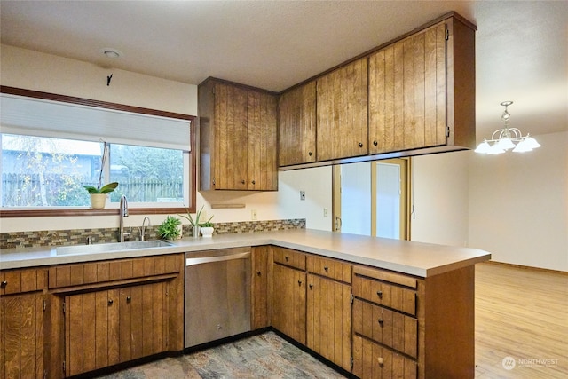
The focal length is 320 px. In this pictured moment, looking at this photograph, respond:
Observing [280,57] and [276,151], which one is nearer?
[280,57]

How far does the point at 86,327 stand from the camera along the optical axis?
2148 millimetres

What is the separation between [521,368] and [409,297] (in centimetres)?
142

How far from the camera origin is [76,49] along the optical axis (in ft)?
8.00

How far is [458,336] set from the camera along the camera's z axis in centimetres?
192

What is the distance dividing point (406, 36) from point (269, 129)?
1.59 meters

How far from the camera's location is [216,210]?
10.7ft

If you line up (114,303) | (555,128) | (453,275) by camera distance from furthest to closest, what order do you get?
1. (555,128)
2. (114,303)
3. (453,275)

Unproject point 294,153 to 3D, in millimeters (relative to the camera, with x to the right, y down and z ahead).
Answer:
(101, -361, 3191)

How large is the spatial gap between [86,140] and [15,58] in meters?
0.74

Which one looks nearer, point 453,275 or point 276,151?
point 453,275

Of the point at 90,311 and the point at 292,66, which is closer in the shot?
the point at 90,311

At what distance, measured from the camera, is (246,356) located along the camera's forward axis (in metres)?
2.50

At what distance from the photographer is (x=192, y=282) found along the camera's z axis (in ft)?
8.27

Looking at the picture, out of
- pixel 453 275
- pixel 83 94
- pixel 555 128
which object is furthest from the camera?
pixel 555 128

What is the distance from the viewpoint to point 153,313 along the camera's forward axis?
2.40 metres

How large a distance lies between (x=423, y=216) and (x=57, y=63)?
530cm

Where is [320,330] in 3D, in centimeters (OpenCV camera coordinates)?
(27, 105, 239)

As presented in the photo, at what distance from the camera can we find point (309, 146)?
3.02 m

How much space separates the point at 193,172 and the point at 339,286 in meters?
1.80

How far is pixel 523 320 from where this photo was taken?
329 centimetres

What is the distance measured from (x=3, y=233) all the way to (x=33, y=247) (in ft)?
0.68

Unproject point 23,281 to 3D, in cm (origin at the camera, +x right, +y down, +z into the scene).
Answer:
(-157, 56, 194)
